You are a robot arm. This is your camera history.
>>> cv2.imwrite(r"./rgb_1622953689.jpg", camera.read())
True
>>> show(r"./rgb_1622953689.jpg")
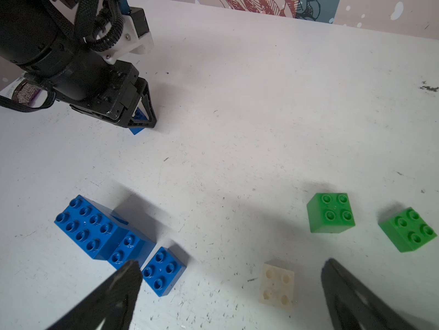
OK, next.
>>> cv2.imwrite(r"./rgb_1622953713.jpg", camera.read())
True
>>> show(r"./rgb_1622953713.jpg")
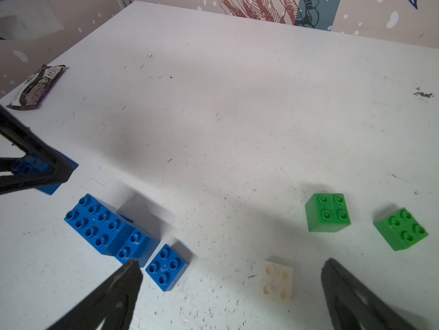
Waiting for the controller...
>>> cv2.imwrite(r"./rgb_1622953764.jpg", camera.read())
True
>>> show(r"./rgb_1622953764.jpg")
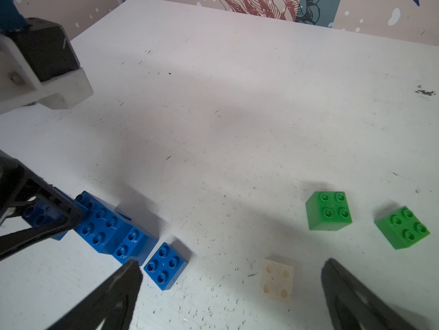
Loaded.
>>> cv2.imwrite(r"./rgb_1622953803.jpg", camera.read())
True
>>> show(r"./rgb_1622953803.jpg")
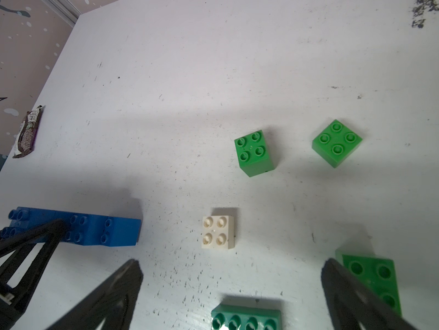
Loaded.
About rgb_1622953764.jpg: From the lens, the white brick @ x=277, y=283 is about 17.9 centimeters away.
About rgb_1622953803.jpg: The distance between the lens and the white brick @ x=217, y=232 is 20.0 centimeters.
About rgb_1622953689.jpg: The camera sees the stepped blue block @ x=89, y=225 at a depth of 19.1 centimeters.
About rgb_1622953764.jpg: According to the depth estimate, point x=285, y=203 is 23.5 centimeters from the camera.
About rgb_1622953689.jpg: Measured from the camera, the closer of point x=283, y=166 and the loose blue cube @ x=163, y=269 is the loose blue cube @ x=163, y=269.
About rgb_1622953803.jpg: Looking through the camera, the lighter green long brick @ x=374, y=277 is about 12.3 centimeters away.
